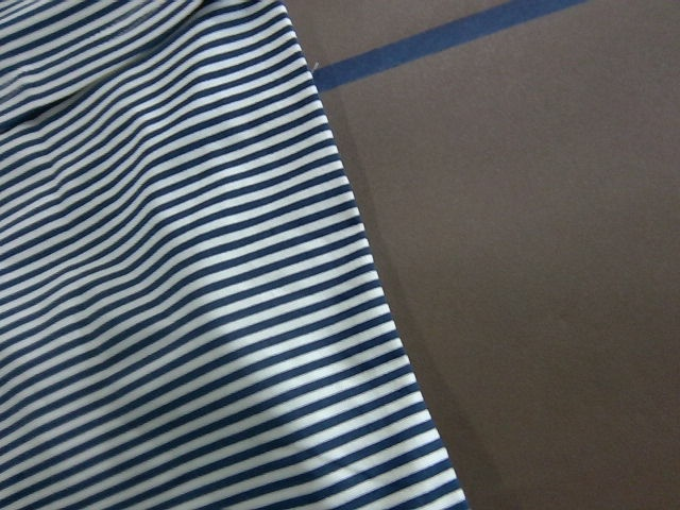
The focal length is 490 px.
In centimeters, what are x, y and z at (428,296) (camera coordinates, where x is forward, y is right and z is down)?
(17.6, 3.1, 1.6)

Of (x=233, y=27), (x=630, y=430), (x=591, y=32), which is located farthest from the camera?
(x=233, y=27)

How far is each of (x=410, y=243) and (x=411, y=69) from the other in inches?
2.69

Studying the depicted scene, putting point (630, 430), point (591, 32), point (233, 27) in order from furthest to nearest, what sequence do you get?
1. point (233, 27)
2. point (591, 32)
3. point (630, 430)

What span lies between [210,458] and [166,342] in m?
0.045

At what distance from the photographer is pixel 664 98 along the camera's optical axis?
170 millimetres

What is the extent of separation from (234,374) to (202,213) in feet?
0.208

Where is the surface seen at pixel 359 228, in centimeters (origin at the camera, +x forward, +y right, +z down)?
(18.2, 0.7, -0.9)

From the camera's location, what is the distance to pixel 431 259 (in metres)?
0.177

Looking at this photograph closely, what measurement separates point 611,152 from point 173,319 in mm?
169

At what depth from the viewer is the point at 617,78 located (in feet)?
0.571

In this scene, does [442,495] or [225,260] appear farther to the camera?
[225,260]

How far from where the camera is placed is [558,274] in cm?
16.8

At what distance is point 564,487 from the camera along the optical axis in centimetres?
15.8

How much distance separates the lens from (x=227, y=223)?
18.9cm

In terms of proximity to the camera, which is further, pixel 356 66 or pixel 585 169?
pixel 356 66

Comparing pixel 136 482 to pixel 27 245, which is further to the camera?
pixel 27 245

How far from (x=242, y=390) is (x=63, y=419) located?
0.254 feet

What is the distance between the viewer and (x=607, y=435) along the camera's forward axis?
6.21 inches

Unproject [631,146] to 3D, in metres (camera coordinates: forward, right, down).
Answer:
(0.169, 0.100, -0.037)

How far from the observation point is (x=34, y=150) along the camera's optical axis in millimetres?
220

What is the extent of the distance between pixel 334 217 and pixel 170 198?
0.067 meters

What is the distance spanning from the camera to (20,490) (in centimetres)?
18.9
